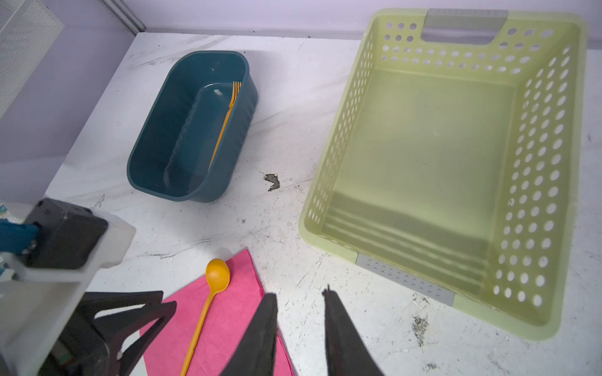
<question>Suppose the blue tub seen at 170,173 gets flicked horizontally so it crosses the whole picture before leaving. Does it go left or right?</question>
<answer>right</answer>
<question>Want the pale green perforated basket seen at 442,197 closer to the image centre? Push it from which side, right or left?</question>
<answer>right</answer>
